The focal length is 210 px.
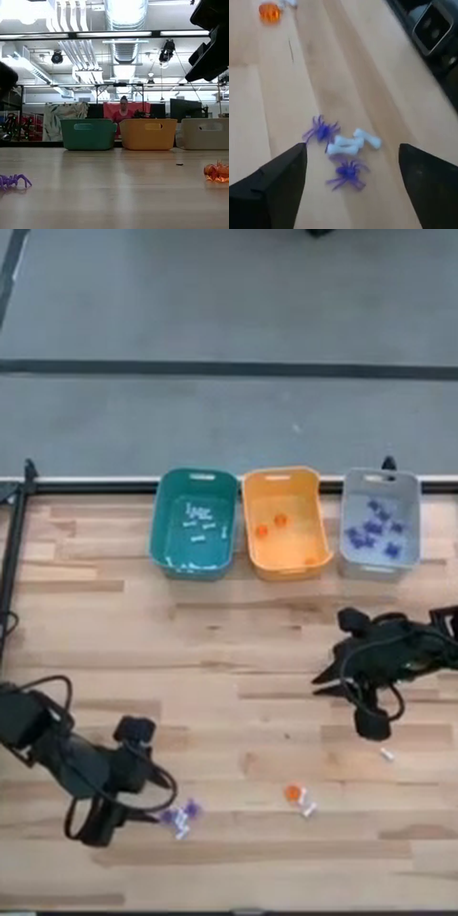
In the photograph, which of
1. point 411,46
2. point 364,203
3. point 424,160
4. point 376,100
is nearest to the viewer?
point 424,160

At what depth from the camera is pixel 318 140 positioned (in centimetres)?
16.9

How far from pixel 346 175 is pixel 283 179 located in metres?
0.10

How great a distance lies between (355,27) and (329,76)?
0.291 ft

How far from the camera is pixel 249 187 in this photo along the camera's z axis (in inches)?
2.37

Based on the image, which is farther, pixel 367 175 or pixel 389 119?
pixel 389 119

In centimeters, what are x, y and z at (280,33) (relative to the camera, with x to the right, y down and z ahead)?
(-6.9, -8.9, 22.3)

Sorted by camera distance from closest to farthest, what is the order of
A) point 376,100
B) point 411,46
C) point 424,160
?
point 424,160, point 376,100, point 411,46

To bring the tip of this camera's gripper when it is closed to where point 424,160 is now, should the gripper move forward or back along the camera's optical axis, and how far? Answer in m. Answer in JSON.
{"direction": "back", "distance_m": 0.025}

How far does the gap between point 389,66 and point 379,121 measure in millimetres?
74

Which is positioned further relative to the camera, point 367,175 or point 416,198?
point 367,175

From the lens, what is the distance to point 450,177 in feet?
0.23

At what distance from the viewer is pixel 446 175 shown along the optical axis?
71 millimetres

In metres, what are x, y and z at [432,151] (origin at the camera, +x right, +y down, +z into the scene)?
(0.080, 0.033, 0.188)

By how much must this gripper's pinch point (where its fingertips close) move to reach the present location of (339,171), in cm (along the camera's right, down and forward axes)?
(-0.9, 2.4, 5.0)

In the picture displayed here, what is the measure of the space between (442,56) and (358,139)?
0.456 ft

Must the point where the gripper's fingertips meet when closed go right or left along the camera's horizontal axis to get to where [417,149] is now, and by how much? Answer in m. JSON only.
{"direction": "right", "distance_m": 0.029}

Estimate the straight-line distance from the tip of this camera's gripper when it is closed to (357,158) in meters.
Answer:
0.06

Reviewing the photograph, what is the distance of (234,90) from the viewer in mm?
176

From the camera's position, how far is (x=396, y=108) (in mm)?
204

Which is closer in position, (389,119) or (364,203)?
(364,203)

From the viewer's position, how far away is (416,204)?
8.9 centimetres

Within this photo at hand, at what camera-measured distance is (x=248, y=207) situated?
48mm

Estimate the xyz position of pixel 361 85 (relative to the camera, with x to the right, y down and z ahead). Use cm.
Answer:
(1.7, -2.9, 20.9)

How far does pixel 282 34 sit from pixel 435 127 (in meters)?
0.19

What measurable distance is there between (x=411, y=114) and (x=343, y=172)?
0.09 metres

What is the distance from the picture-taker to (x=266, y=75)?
0.627 ft
